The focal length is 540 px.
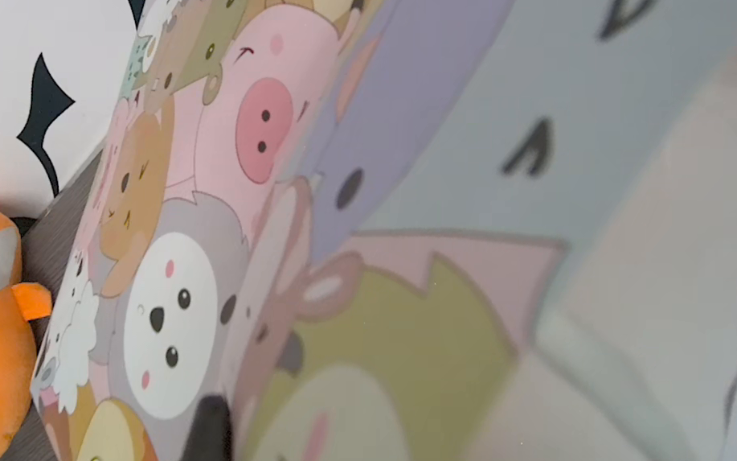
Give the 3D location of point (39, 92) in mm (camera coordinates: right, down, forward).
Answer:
(-277, -106, 399)

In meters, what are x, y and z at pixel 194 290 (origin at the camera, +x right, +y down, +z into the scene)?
(-0.049, 0.016, 0.149)

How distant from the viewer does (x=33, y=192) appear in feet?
1.608

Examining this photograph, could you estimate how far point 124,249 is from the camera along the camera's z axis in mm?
177

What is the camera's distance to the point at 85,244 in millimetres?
184

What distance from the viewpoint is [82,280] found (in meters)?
0.184

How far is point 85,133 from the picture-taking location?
1.512 ft

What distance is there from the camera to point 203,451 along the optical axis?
0.079 metres

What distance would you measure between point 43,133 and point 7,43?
0.105m

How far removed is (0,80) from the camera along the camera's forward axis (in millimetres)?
373

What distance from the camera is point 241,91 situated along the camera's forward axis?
6.00 inches

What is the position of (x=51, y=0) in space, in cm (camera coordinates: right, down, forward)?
(-23.4, -15.8, 34.0)

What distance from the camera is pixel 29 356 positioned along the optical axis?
0.437 m
